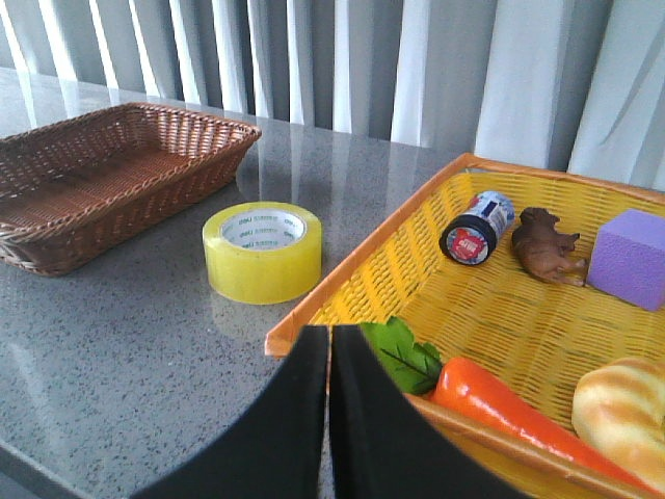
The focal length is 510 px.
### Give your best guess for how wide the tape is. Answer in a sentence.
A grasp on the tape requires a jaw opening of about 10.6 cm.

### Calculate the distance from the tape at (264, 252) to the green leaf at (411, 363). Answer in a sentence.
In the real scene, the tape at (264, 252) and the green leaf at (411, 363) are separated by 17.1 cm, point to point.

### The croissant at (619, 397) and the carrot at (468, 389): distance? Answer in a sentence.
As the crow flies, the croissant at (619, 397) to the carrot at (468, 389) is 9.3 cm.

